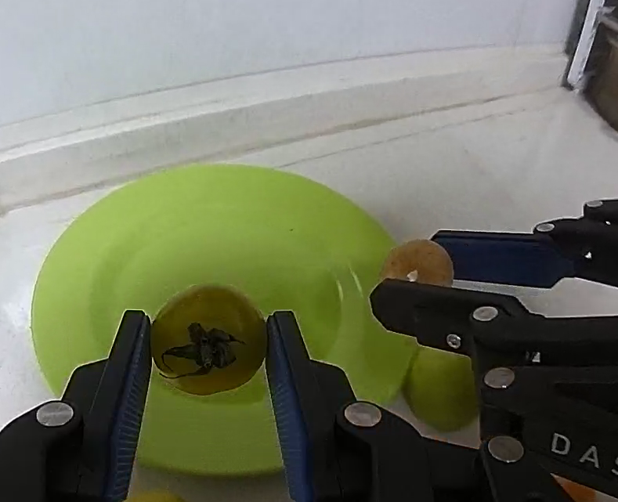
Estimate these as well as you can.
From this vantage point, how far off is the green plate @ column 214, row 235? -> 12.2 inches
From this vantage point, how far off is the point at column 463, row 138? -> 17.8 inches
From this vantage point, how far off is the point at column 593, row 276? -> 5.8 inches
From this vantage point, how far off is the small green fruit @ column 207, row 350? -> 4.3 inches
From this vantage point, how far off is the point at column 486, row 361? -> 4.3 inches
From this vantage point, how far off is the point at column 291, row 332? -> 4.3 inches
